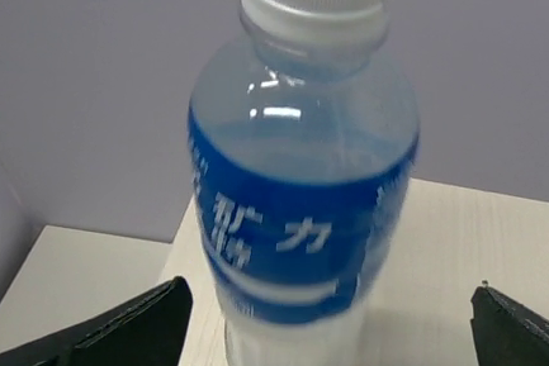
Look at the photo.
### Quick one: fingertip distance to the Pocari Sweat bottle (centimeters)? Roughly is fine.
6

